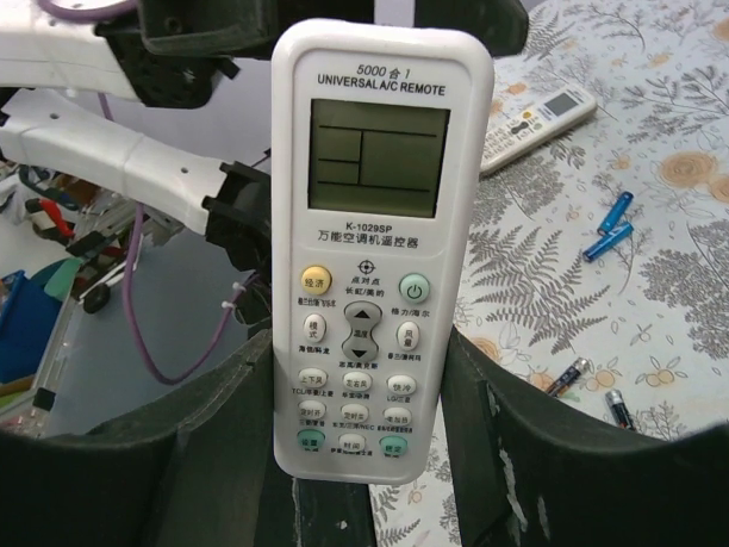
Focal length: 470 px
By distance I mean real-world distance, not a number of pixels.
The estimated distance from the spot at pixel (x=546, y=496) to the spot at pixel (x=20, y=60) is 0.433 m.
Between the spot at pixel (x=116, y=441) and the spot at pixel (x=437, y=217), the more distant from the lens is the spot at pixel (x=437, y=217).
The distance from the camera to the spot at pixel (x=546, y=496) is 0.062 m.
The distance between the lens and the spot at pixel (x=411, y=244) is 0.115 m.
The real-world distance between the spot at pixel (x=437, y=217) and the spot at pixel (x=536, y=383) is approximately 0.279 m.
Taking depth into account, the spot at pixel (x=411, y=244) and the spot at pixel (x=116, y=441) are 0.076 m apart.
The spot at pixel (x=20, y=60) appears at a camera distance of 0.340 m.
